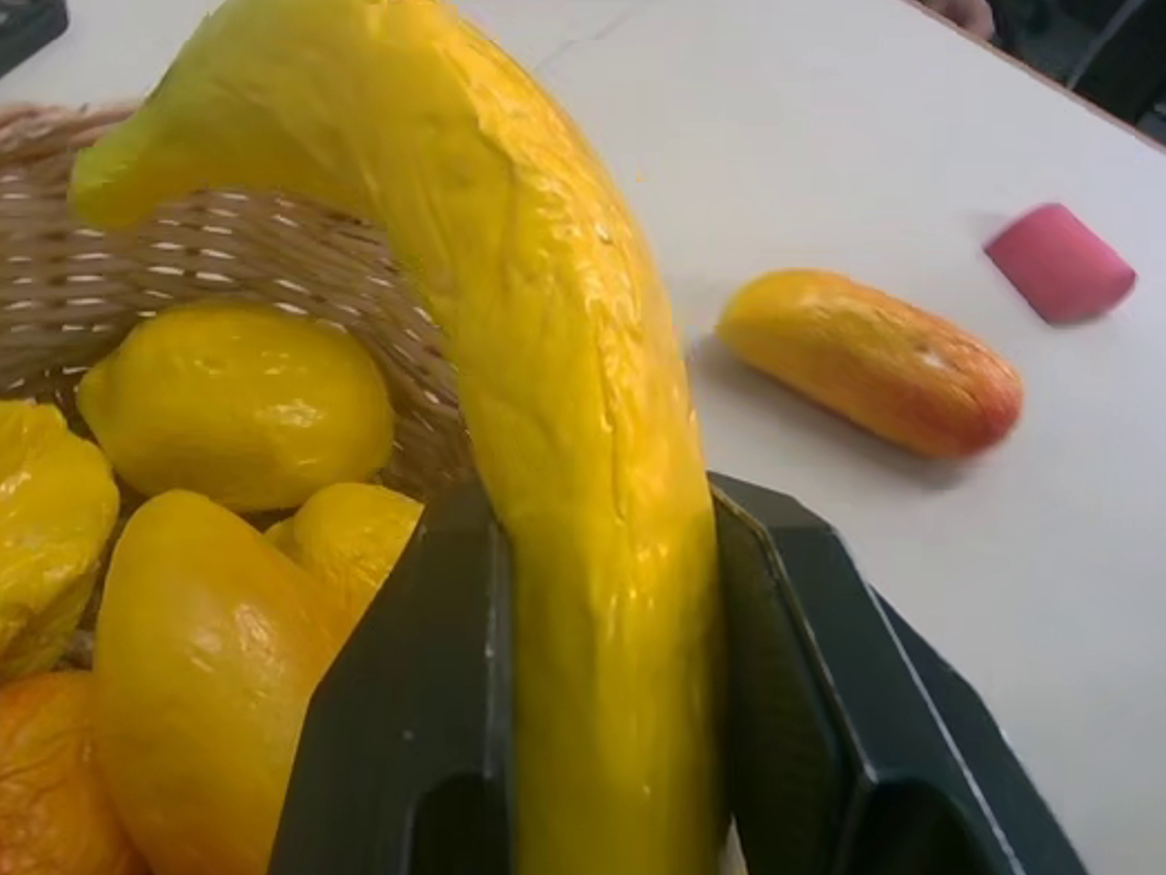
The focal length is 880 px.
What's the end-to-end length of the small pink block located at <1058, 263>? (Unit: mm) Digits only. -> 62
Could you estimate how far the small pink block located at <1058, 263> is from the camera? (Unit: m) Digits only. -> 0.424
